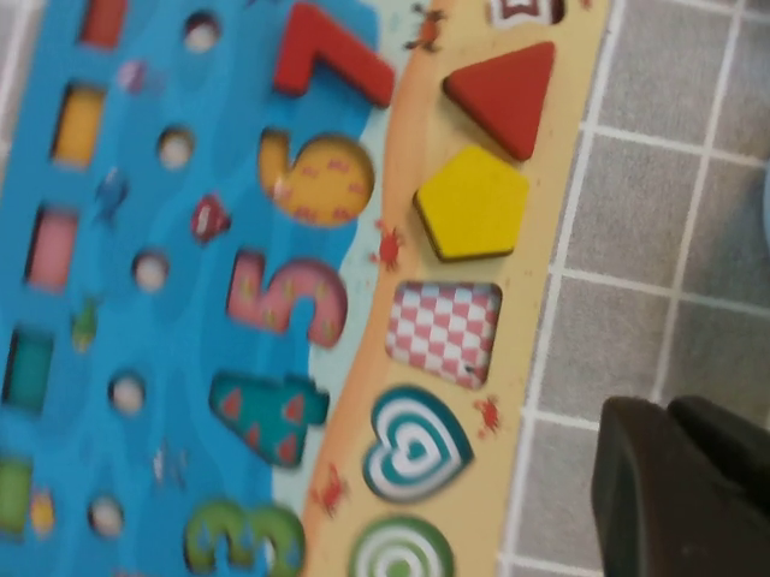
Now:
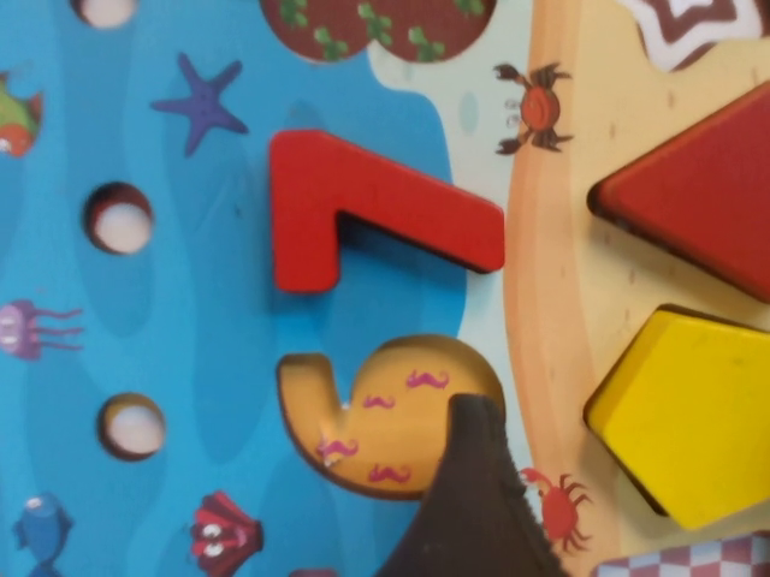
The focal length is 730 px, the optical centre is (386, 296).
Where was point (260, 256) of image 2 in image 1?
[267, 71]
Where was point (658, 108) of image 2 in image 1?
[487, 47]
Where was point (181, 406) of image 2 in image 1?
[205, 141]
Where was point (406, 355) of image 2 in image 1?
[330, 144]
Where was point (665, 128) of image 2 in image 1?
[488, 57]
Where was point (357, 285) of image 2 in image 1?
[314, 99]
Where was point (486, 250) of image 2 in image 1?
[382, 89]
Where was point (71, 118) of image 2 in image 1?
out of view
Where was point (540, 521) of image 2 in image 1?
[378, 250]
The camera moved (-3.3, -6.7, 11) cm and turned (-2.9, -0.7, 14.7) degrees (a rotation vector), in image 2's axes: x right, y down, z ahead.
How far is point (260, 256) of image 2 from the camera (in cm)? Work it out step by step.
In image 1: (267, 71)
Lens distortion: small
Without the rotation = (267, 71) rotated by (2.9, 0.7, -14.7) degrees = (216, 68)
Parallax in y = 68 - 256 = -188 px
Pixels from centre = 68 - 296 = -228 px
Depth = (focal length · move down - pixels from centre · move ahead) / parallax = (730 · (-6.7) - (-228) · 11) / (-188) = (-4891 - (-2508)) / (-188) = -2383 / (-188) = 12.7 cm
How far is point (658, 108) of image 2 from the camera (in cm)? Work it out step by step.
In image 1: (487, 47)
Lens distortion: small
Without the rotation = (487, 47) rotated by (2.9, 0.7, -14.7) degrees = (425, -14)
Parallax in x = 425 - 658 = -233 px
Pixels from centre = 425 - 386 = 39 px
Depth = (focal length · move right - pixels from centre · move ahead) / parallax = (730 · (-3.3) - 39 · 11) / (-233) = (-2409 - 429) / (-233) = -2838 / (-233) = 12.2 cm
